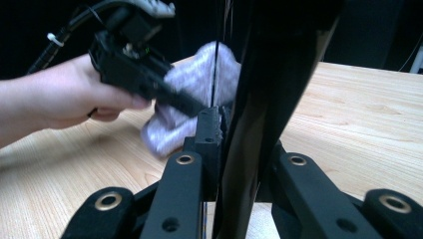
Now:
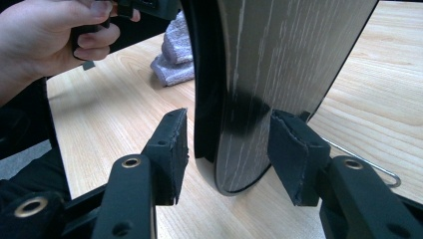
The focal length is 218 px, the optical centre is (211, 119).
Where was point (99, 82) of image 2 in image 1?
[41, 136]
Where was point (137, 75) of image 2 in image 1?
[83, 128]
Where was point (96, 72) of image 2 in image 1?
hidden
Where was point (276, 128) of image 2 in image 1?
on the gripper
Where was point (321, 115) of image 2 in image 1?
hidden
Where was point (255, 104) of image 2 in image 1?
on the gripper
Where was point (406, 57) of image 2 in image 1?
[319, 110]
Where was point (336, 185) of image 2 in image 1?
on the gripper
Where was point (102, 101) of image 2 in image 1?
[41, 158]
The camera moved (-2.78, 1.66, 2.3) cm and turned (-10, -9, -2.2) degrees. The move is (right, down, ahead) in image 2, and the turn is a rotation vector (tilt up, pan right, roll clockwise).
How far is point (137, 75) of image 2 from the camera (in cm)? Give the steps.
Match in image 1: (83, 128)
Lens distortion: small
Corrected for the turn = (83, 128) rotated by (10, 9, 2.2) degrees = (125, 86)
Disparity in x = 125 - 137 = -12 px
Pixels from centre = 125 - 211 = -86 px
Depth = (focal length × move right - pixels from centre × move ahead) / disparity = (218 × (-2.78) - (-86) × 2.3) / (-12) = (-606.04 - (-197.8)) / (-12) = -408.24 / (-12) = 34.0 cm
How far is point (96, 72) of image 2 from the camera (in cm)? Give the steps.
Match in image 1: hidden, so can't triangulate
Depth by eye ≈ 38.4 cm
